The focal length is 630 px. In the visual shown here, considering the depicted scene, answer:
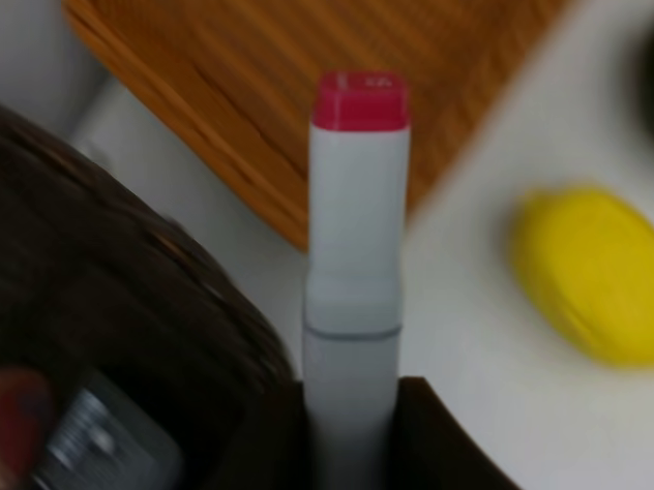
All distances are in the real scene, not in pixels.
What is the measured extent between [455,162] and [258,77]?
0.11 meters

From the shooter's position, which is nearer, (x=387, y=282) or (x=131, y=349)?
(x=387, y=282)

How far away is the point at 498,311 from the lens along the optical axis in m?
0.31

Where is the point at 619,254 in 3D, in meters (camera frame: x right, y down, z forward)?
(0.121, 0.004, 0.262)

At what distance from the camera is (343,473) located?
10.1 cm

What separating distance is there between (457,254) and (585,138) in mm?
83

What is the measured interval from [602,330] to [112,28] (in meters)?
0.25

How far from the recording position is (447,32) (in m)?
0.31

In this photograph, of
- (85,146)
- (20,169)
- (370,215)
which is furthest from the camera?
(85,146)

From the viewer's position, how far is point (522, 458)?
11.82 inches

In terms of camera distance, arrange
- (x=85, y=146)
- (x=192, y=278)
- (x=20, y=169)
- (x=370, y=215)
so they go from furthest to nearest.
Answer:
1. (x=85, y=146)
2. (x=20, y=169)
3. (x=192, y=278)
4. (x=370, y=215)

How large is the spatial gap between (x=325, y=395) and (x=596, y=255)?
0.20 metres

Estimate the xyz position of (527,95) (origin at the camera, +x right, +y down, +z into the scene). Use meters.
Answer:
(0.098, -0.073, 0.309)

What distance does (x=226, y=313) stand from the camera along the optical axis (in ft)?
0.76

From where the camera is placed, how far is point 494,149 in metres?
0.31

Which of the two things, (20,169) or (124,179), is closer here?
(20,169)

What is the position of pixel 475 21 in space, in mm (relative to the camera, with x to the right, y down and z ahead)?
(73, -110, 311)

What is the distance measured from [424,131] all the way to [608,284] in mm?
105

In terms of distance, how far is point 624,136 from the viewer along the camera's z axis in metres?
0.31

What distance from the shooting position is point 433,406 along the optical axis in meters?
0.11

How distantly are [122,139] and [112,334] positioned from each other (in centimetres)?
10.3

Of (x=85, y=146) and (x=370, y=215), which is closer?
(x=370, y=215)

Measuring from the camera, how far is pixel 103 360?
1.063 ft
